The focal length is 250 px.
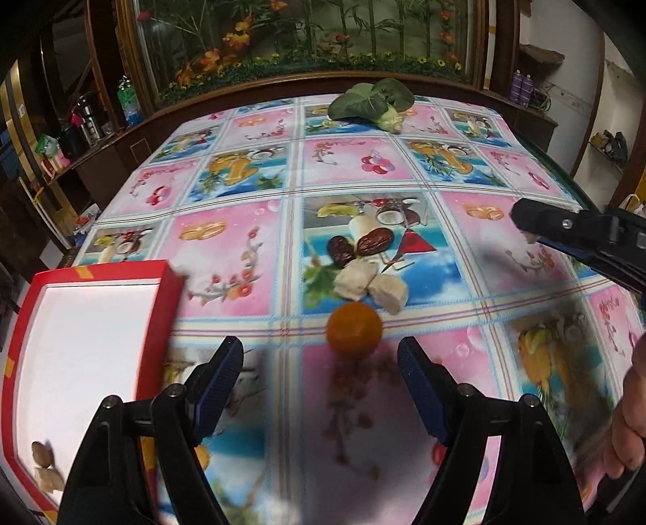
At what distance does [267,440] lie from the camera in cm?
11.4

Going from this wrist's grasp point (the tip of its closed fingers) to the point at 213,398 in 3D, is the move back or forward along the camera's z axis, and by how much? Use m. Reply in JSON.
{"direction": "back", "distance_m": 0.055}

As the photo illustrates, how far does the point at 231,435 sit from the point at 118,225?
11.56 inches

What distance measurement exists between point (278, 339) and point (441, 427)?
0.370 ft

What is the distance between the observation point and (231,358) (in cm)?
9.7

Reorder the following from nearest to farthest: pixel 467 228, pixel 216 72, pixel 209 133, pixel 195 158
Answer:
pixel 467 228 → pixel 195 158 → pixel 209 133 → pixel 216 72

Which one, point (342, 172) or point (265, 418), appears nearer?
point (265, 418)

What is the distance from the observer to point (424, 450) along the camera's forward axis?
0.10 meters

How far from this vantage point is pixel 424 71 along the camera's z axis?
34.37 inches

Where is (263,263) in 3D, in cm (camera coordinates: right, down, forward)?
(-4.4, -0.8, 19.2)

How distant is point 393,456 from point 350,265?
0.12 metres

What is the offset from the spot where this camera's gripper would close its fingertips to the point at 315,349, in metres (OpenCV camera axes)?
(-0.003, 0.012, 0.017)

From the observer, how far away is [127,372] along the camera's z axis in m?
0.13

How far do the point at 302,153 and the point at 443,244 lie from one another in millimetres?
216

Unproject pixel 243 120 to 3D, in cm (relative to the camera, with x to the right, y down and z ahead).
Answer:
(-14.9, -29.5, 40.1)

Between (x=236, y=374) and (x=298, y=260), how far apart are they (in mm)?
108

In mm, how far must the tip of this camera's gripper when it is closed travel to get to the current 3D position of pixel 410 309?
67

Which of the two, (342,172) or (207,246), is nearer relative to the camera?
(207,246)

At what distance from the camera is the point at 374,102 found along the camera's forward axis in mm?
310

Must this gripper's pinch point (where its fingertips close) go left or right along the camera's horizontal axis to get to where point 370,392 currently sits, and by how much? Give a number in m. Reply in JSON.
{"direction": "right", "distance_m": 0.029}

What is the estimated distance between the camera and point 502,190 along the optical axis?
0.24 m

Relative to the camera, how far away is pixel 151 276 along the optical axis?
0.557 feet

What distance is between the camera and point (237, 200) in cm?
24.5

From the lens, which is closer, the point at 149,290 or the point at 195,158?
the point at 149,290

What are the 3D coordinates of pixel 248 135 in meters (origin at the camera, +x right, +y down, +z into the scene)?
(-0.123, -0.234, 0.365)

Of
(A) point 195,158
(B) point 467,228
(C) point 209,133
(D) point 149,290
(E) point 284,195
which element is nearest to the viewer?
(D) point 149,290

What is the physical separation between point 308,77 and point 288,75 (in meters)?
0.11
